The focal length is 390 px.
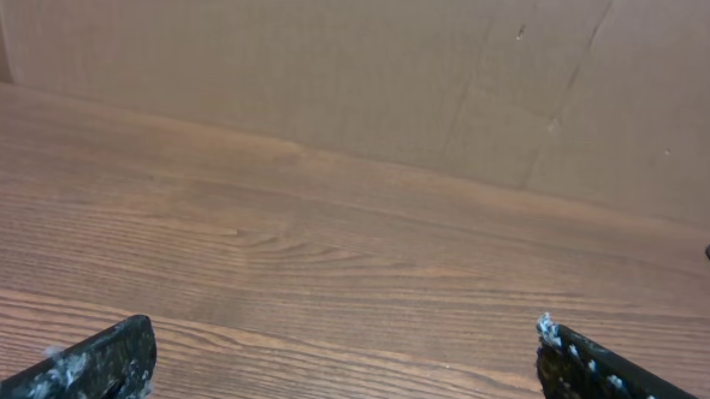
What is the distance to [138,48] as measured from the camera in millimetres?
564

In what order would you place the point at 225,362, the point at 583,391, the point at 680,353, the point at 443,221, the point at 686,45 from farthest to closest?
1. the point at 686,45
2. the point at 443,221
3. the point at 680,353
4. the point at 225,362
5. the point at 583,391

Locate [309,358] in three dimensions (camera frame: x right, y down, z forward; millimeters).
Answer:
(-33, 116, 284)

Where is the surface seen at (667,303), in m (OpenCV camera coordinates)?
(0.357, 0.119, 0.442)

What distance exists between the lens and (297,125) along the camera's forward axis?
61.0cm

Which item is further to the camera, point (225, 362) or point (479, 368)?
point (479, 368)

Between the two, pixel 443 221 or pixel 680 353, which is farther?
pixel 443 221

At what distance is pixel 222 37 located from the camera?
55.4 cm

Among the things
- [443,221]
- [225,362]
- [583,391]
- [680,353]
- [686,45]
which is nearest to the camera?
[583,391]

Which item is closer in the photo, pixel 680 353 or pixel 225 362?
pixel 225 362

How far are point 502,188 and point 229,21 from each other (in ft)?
1.578

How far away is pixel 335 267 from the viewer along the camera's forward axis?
378mm

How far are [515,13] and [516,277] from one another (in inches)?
13.94

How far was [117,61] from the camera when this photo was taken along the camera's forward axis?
0.573m

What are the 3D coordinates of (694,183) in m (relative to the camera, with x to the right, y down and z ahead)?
(0.558, -0.027, 0.636)

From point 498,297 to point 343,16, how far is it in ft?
1.347

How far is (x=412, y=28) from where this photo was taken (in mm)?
540

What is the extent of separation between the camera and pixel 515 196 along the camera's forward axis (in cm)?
61.4

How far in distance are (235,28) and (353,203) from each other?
11.88 inches

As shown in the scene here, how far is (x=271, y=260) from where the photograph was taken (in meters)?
0.368

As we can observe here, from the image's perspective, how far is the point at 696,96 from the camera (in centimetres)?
57.2

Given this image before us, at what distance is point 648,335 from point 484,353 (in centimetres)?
19.6

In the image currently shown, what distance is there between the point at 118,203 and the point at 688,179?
2.700 feet
